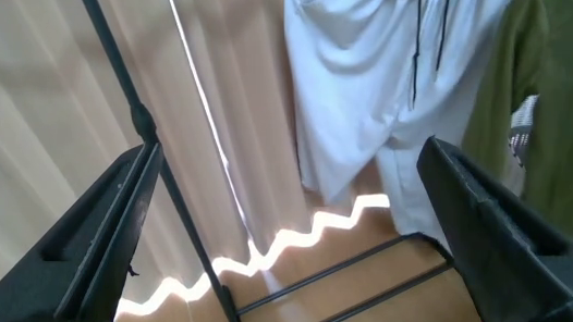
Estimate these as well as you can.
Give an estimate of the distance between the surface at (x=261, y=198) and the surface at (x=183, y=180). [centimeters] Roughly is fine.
27 cm
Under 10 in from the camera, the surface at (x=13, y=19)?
no
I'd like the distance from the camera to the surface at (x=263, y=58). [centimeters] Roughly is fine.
86 cm
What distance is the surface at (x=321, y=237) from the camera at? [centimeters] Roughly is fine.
138 cm
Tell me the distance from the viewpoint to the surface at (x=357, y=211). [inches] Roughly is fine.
55 in
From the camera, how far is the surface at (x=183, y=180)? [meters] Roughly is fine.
0.98 m
